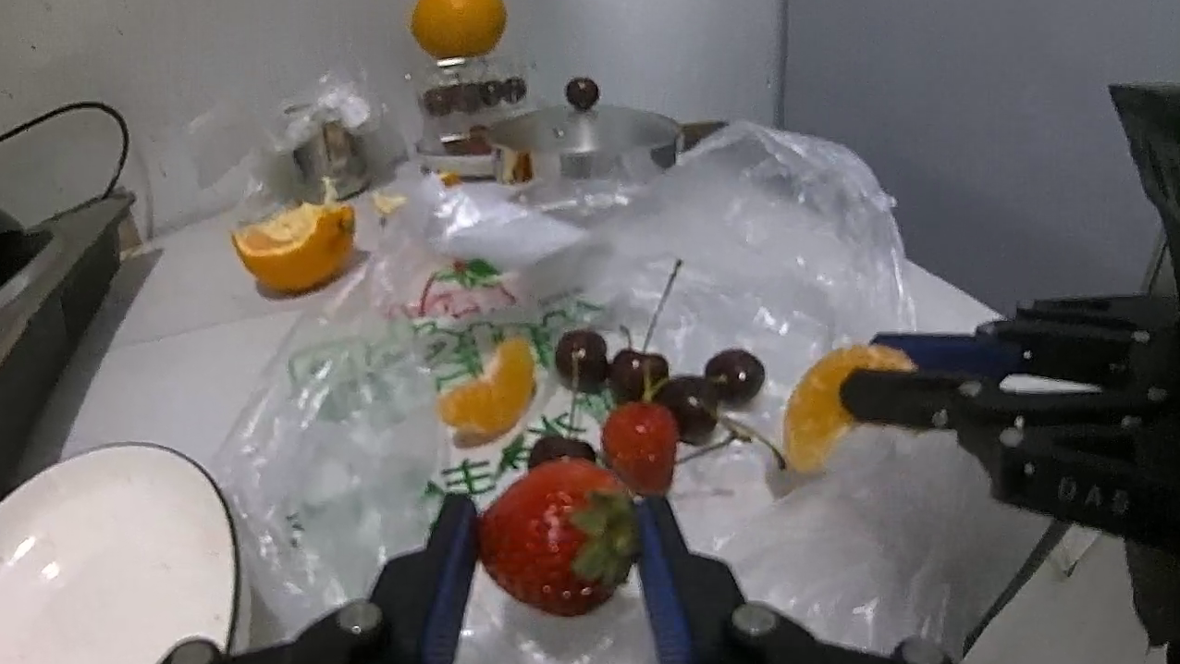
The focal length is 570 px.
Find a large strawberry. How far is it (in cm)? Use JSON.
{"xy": [558, 539], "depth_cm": 10.3}
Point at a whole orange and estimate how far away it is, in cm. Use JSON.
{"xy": [460, 13], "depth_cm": 45.1}
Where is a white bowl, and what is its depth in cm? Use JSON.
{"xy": [105, 559], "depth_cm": 18.1}
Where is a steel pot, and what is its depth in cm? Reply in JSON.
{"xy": [579, 138], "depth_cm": 42.1}
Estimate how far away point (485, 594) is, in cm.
18.6
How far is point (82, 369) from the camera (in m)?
0.320
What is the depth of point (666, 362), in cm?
25.8
